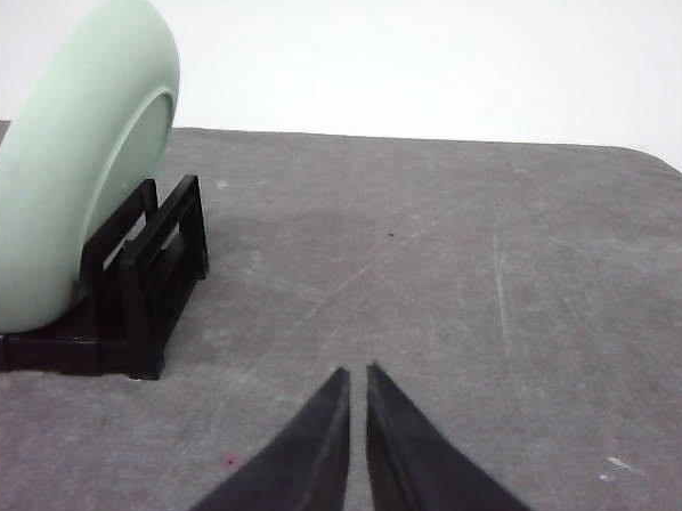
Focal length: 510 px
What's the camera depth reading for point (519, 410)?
Around 28 cm.

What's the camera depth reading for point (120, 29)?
Around 23 cm.

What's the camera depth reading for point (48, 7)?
Around 63 cm.

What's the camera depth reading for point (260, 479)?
Around 8 cm.

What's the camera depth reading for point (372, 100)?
Around 67 cm.

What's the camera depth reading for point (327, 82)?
Around 67 cm.

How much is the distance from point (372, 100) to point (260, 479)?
Around 64 cm.

